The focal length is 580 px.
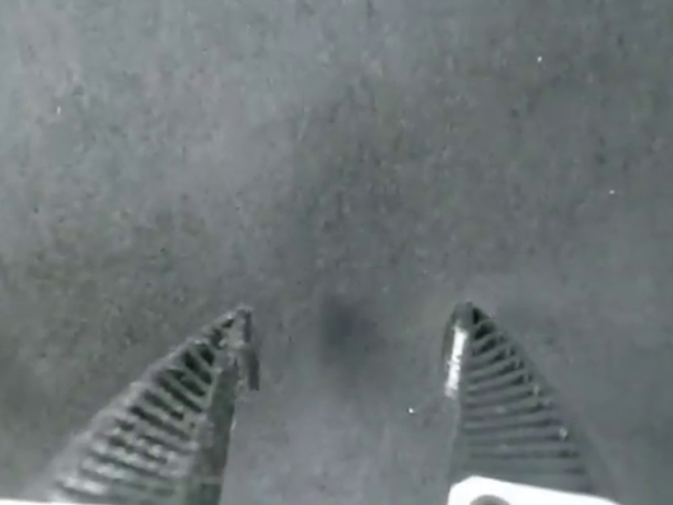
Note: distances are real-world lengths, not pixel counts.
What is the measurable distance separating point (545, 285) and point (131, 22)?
11.8 centimetres

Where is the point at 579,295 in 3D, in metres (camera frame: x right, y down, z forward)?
(0.059, 0.011, 0.145)

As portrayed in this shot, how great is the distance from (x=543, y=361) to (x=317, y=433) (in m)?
0.061

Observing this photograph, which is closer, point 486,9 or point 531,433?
point 531,433

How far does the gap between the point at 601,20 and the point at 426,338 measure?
0.274ft

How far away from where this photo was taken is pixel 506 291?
14.5 centimetres

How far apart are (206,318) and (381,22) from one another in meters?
0.084

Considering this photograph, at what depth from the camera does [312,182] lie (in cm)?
14.2

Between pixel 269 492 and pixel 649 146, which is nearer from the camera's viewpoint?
pixel 649 146

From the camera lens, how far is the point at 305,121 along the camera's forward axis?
0.139 metres

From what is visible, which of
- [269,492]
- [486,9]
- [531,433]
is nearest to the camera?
[531,433]

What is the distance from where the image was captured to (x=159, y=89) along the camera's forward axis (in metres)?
0.139

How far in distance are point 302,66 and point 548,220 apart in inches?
2.73

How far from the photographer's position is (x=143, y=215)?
0.477ft

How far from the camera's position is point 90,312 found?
0.151 m

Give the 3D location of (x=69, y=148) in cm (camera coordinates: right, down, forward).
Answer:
(-6.7, -2.6, 14.3)

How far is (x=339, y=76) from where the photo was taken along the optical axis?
0.449ft

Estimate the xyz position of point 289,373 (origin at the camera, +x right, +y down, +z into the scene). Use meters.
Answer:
(-0.012, 0.032, 0.151)

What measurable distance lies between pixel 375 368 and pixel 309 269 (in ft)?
0.102

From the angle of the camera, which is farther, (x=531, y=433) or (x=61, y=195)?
(x=61, y=195)

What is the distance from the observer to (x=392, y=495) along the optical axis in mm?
156

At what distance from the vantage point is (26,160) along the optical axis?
0.144m

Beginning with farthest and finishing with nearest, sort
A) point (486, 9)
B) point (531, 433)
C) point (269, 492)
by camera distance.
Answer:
1. point (269, 492)
2. point (486, 9)
3. point (531, 433)
